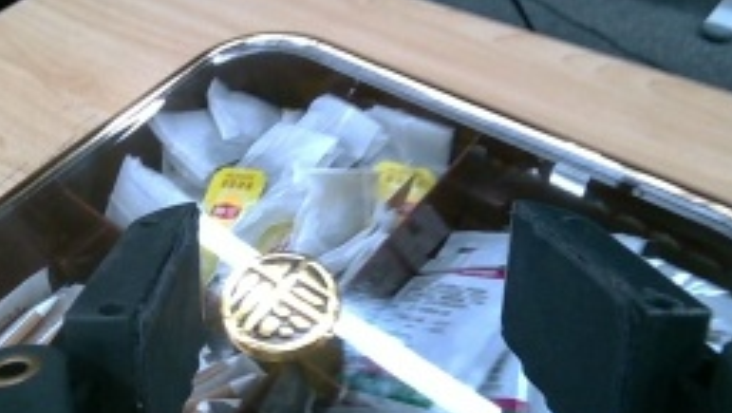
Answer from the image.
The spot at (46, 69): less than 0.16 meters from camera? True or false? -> false
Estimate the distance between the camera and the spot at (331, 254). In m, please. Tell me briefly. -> The depth is 0.220 meters.
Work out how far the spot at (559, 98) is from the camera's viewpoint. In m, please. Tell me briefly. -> It's about 0.352 meters away.
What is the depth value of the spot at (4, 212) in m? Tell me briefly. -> Somewhere near 0.221 meters.
